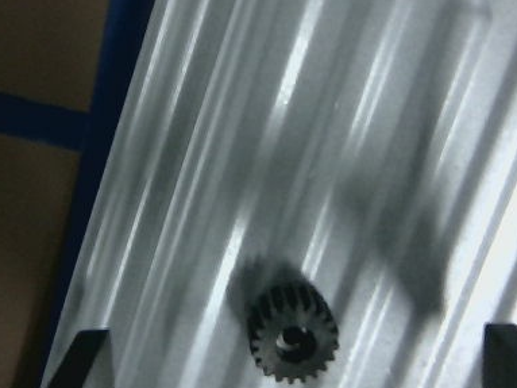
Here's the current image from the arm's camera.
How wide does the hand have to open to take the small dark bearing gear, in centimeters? around 2.1 centimetres
